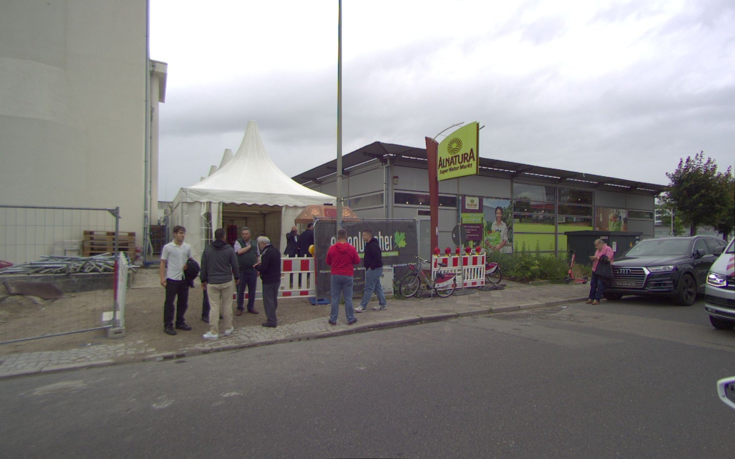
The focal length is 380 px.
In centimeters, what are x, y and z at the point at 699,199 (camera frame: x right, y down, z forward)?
(1996, -192, 2285)

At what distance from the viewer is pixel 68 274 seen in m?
8.91

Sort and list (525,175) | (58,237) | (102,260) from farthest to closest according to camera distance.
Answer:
(525,175)
(58,237)
(102,260)

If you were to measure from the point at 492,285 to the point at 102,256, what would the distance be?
10967 mm

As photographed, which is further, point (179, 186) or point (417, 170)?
point (417, 170)

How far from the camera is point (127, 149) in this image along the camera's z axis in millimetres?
11892

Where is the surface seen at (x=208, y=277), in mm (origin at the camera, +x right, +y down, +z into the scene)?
(-2676, 726, 6224)

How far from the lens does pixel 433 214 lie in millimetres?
14425

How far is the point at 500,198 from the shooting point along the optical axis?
19371 mm

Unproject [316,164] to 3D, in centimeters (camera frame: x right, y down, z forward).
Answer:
(-272, -329, 1914)

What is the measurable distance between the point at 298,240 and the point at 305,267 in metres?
1.32

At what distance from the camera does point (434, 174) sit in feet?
47.0

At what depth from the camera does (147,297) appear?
833cm

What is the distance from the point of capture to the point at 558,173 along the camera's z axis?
21.3m

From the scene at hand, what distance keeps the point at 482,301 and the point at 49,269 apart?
1039 cm

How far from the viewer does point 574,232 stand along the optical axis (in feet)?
62.9

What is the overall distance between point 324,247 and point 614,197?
23782mm

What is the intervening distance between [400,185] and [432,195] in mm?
2310

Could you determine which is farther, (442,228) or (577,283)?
(442,228)

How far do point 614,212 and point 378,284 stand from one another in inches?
910

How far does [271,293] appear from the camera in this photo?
723 cm

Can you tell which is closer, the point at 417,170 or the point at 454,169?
the point at 454,169

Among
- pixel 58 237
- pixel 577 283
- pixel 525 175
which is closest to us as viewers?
pixel 58 237
